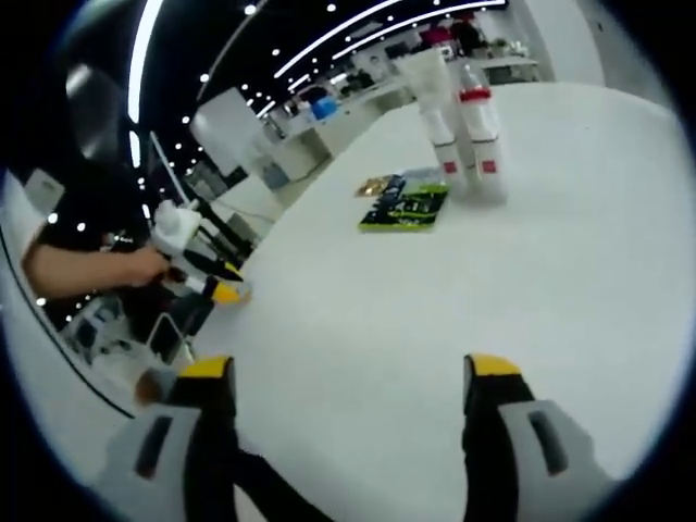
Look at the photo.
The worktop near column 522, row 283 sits 6 inches from the camera.
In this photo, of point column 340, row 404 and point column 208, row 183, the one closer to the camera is point column 340, row 404.
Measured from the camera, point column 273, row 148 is 130 inches away.
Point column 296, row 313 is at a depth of 11 inches.
